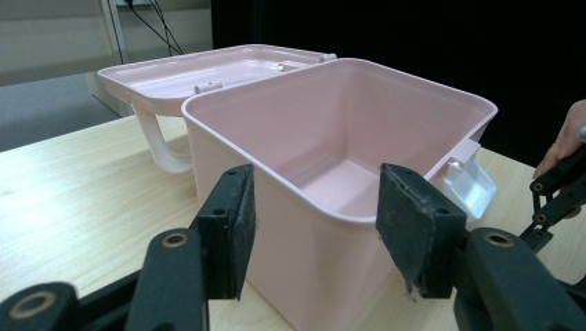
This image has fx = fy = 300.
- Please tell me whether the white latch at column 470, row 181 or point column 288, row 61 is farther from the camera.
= point column 288, row 61
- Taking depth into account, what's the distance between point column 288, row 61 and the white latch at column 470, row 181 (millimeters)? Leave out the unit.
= 266
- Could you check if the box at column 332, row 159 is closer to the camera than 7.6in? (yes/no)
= No.
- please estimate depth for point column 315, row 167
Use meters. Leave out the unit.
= 0.373
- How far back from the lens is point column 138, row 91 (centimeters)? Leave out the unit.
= 23.9
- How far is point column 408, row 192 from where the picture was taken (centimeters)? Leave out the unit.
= 8.3
